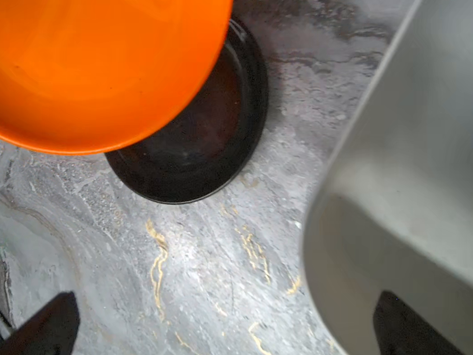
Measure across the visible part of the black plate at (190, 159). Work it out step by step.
True size ≈ 13.3 cm
Edges: (142, 195), (264, 64)
Apparent size = √((264 − 142)² + (195 − 64)²) = 179 px
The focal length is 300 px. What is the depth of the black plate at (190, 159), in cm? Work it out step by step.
Distance from the camera = focal length × true size / apparent size = 300 × 13.3 / 179 = 22.3 cm
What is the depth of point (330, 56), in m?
0.217
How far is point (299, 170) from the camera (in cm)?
21.7
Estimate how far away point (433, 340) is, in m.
0.071
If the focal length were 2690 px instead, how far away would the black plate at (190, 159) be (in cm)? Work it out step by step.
Distance from the camera = focal length × true size / apparent size = 2690 × 13.3 / 179 = 199.9 cm
